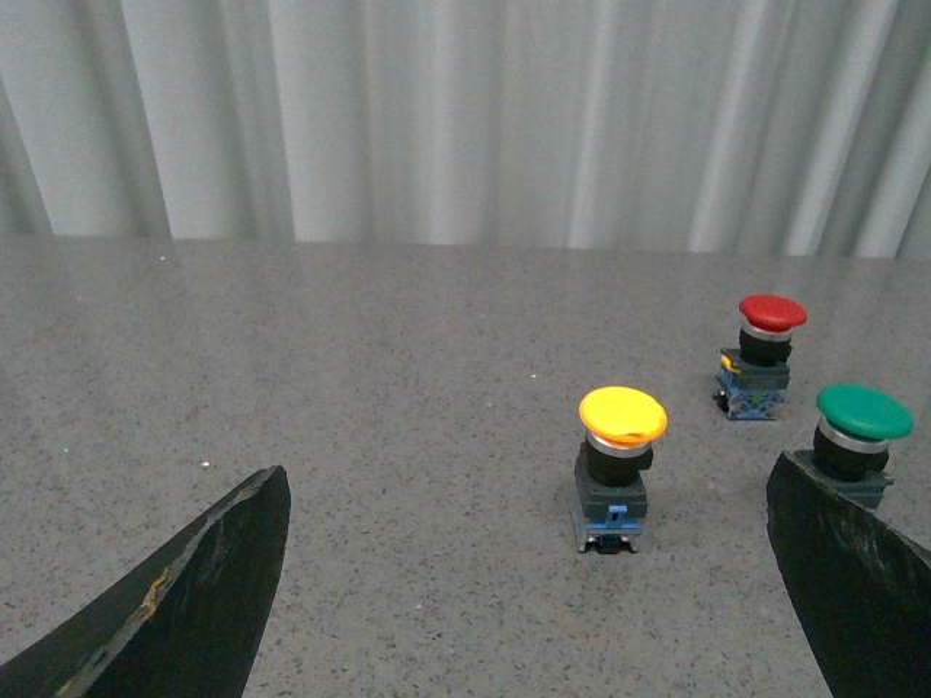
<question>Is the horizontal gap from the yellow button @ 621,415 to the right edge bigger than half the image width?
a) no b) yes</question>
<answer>a)</answer>
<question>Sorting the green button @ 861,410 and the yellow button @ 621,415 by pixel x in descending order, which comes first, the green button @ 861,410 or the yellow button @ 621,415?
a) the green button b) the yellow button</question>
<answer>a)</answer>
